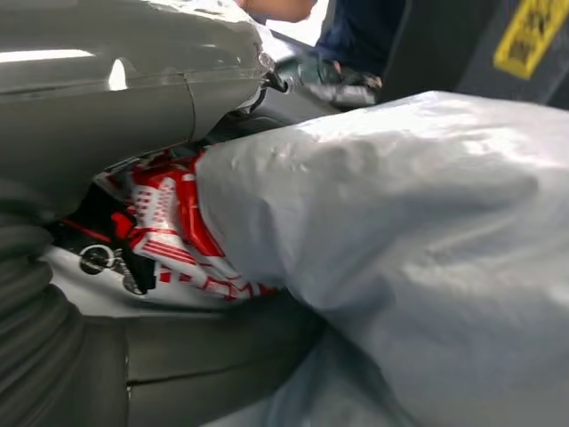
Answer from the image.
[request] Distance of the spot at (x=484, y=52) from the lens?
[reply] 19.4 cm
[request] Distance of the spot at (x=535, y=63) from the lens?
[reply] 18.5 cm
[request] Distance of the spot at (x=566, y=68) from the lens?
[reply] 17.9 cm
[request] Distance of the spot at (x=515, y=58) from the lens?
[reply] 18.8 cm
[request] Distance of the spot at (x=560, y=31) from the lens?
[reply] 17.3 cm
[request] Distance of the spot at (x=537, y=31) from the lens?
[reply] 17.8 cm
